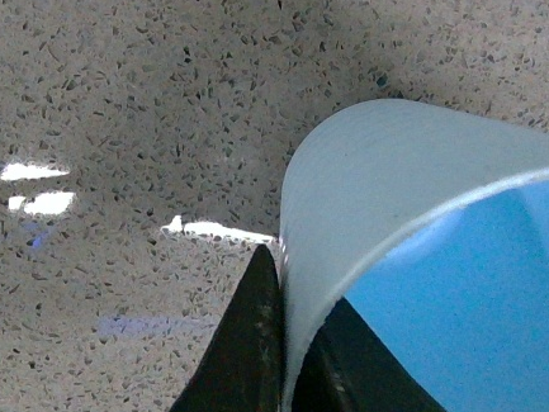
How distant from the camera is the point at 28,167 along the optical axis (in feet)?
0.453

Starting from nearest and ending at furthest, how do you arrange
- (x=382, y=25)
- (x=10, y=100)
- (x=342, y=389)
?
(x=342, y=389) → (x=10, y=100) → (x=382, y=25)

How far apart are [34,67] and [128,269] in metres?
0.065

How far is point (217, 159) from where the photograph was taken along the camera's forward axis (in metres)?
0.153

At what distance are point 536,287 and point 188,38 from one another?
0.371ft

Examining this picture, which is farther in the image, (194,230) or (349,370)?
(194,230)

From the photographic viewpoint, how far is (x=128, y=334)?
0.160m

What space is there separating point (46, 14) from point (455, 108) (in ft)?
0.424

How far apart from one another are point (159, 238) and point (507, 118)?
122 millimetres

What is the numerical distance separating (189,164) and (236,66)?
32 mm

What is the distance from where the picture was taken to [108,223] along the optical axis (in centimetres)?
14.9

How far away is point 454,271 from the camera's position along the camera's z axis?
0.154m

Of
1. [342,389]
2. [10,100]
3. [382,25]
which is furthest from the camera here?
[382,25]

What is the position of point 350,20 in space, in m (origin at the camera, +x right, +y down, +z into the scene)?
(0.023, -0.056, 0.152)

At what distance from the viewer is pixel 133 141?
144 mm

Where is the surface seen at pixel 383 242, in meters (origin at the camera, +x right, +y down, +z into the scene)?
(0.014, 0.005, 0.067)

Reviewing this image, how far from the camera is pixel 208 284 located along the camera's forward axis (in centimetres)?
16.3

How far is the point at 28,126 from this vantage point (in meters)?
0.135

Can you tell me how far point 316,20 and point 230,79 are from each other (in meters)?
0.031

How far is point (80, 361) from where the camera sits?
15.7 centimetres

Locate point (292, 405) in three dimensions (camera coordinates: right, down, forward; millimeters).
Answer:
(3, 31, 81)

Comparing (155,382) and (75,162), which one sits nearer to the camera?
(75,162)
